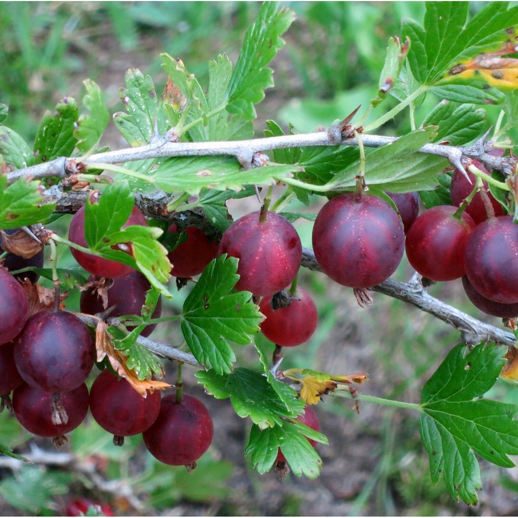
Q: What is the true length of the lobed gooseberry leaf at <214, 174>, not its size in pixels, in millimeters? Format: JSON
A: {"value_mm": 26}
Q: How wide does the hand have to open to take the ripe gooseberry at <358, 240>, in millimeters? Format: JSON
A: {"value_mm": 17}
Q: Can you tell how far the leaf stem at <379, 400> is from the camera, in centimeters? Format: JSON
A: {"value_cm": 18.8}
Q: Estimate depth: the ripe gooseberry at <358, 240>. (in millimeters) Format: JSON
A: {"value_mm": 152}
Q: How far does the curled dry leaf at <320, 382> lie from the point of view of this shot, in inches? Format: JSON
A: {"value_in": 6.9}
